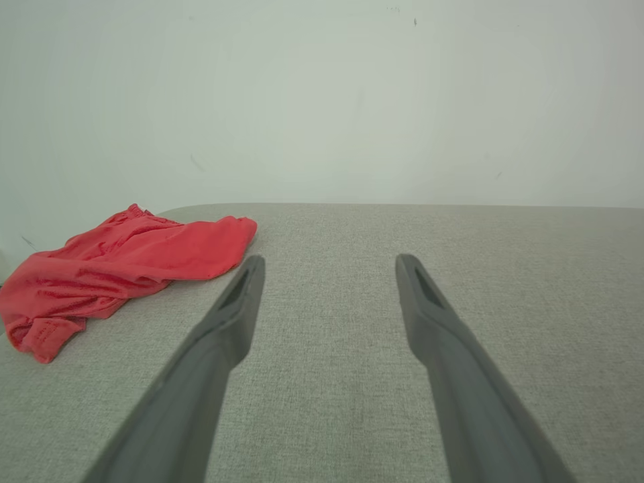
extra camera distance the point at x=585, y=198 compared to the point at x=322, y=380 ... 15.5 inches.
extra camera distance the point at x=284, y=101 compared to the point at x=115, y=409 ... 14.7 inches.
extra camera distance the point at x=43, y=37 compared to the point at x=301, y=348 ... 12.7 inches.
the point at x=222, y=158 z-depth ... 24.9 inches.
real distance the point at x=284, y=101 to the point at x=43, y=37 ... 17.4 inches.
